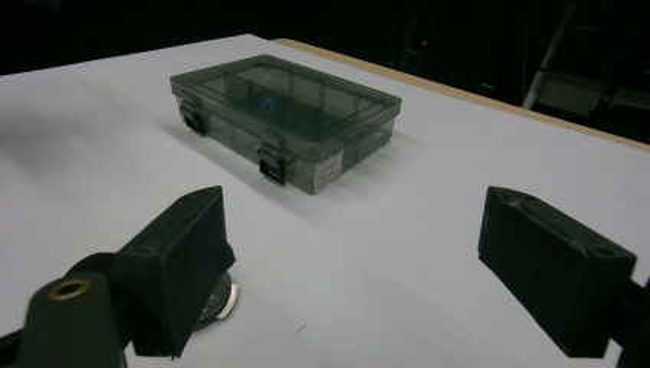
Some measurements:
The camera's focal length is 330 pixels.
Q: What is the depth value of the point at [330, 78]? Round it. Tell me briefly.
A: The camera is 14 inches from the point at [330, 78].
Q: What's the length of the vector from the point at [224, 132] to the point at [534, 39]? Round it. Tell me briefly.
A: Just about 68 inches.
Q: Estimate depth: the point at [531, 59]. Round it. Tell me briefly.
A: Somewhere near 62 inches.
